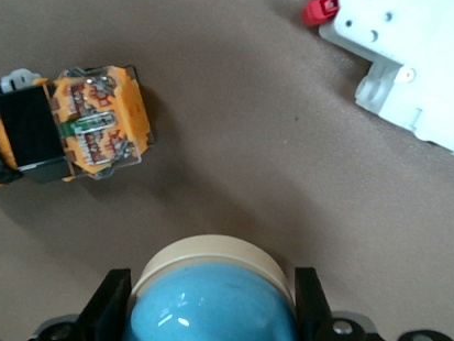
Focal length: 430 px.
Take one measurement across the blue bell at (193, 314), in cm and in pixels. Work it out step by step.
Real size ≈ 5.3 cm
Opposite edges: (129, 314), (295, 314)
Size in the image = 295 - 129 = 166 px
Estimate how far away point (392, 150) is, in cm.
15.9
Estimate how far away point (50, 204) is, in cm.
17.0
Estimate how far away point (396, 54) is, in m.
0.12
